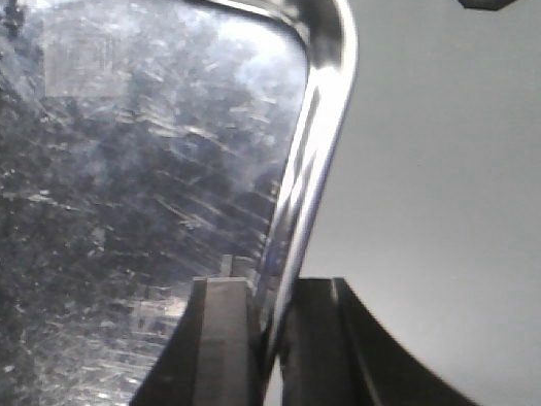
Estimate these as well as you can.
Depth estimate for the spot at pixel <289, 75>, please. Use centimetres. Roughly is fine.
That's 15 centimetres.
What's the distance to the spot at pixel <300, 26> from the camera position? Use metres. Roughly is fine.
Looks like 0.15 metres.
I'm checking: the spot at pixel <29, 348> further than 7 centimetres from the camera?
Yes.
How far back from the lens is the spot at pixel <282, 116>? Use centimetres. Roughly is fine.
Close to 15 centimetres.
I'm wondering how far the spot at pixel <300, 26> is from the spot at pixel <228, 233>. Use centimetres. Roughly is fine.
Best guess: 7 centimetres.
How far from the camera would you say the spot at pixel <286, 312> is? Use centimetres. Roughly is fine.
It's about 10 centimetres away.
